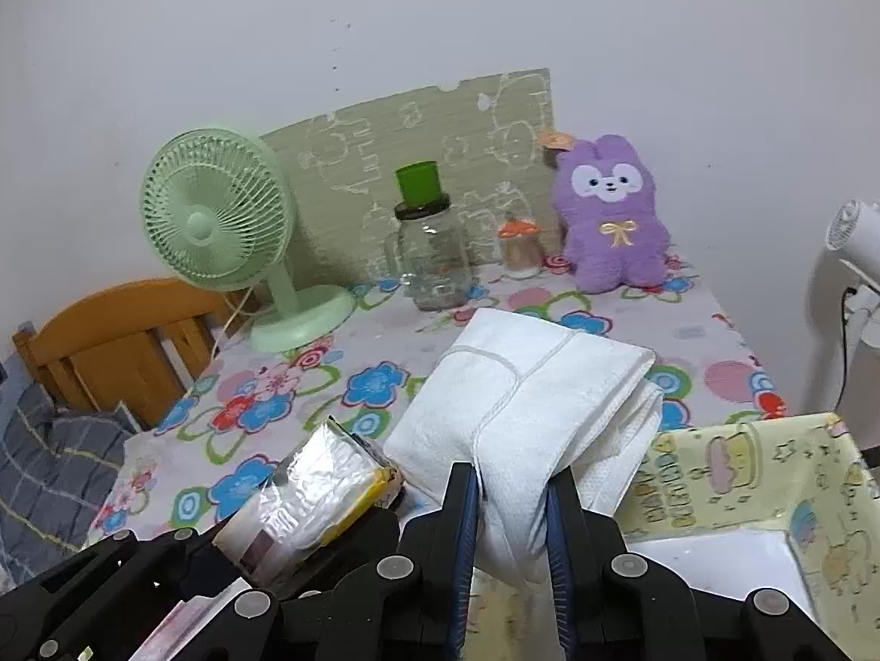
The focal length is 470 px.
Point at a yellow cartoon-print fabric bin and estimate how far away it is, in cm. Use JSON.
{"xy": [794, 475], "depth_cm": 22.5}
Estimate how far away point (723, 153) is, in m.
0.595
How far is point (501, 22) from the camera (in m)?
0.509
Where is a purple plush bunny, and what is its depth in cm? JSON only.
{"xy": [618, 240], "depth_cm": 53.7}
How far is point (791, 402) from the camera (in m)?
0.855
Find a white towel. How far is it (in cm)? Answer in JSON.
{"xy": [526, 397], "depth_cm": 12.6}
